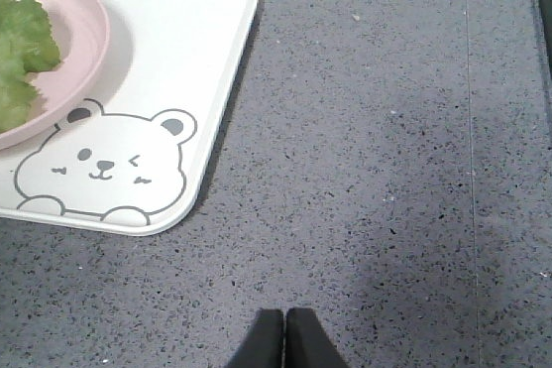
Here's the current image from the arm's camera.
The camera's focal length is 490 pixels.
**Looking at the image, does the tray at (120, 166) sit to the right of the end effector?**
No

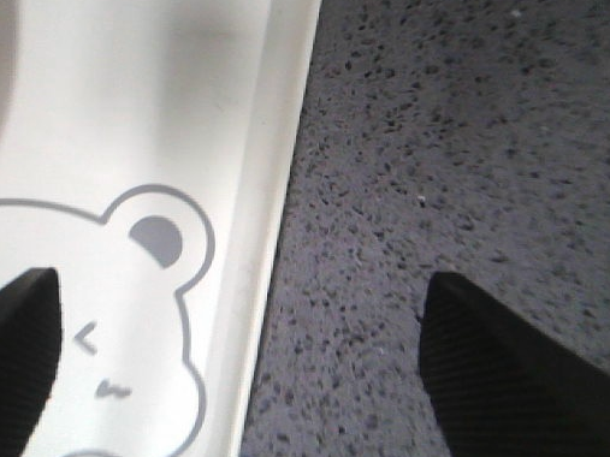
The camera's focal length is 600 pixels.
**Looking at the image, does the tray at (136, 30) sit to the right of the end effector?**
No

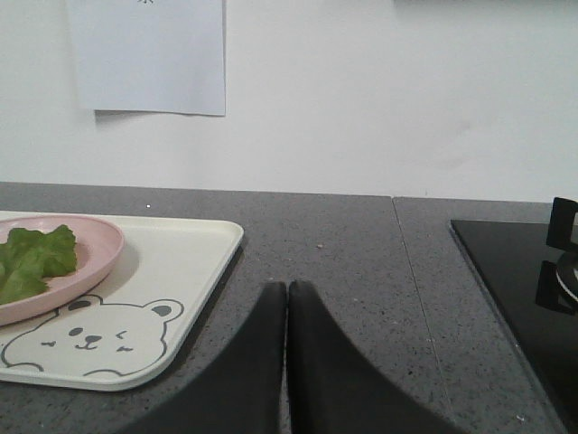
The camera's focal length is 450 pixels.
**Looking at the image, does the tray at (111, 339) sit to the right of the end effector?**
No

